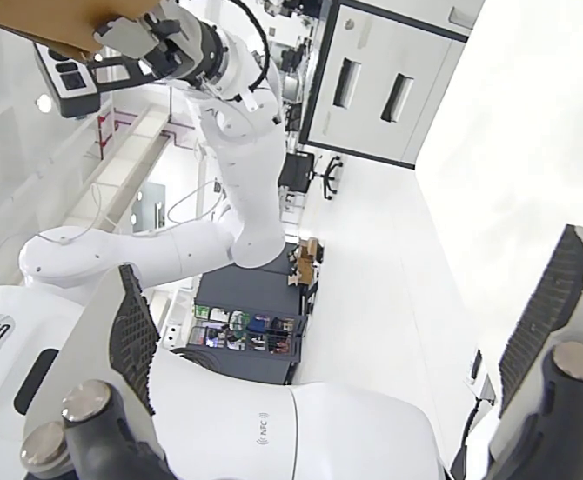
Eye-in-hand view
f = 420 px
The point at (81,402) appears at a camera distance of 8 centimeters.
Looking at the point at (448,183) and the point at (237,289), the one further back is the point at (237,289).
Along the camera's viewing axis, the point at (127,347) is 10 centimeters out.
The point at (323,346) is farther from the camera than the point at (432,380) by 227 centimeters.
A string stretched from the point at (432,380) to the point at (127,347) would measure 202 centimeters.
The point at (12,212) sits 593 centimeters from the camera.
